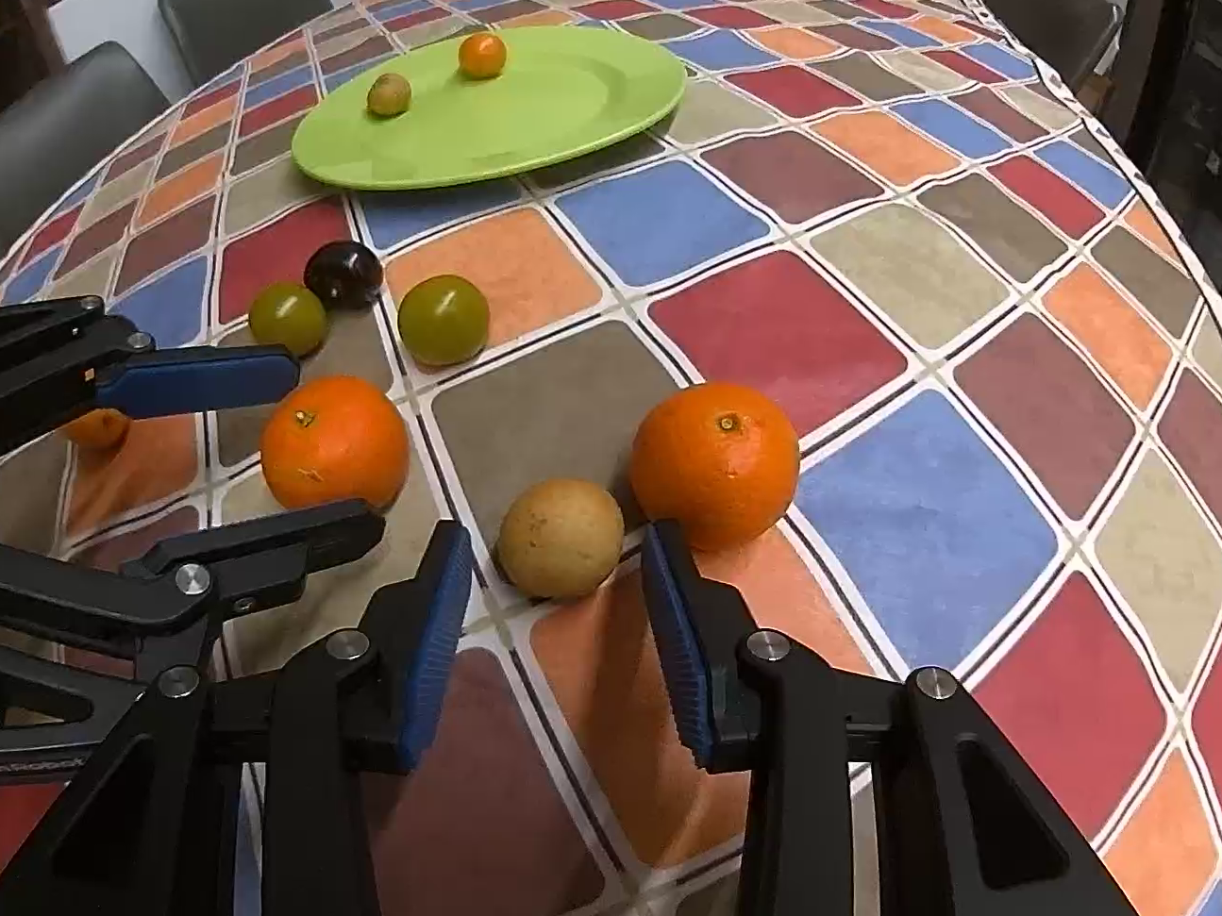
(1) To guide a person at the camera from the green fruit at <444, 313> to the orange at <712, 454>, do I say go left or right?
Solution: right
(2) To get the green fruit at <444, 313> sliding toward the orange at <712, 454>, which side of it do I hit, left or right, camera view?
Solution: left
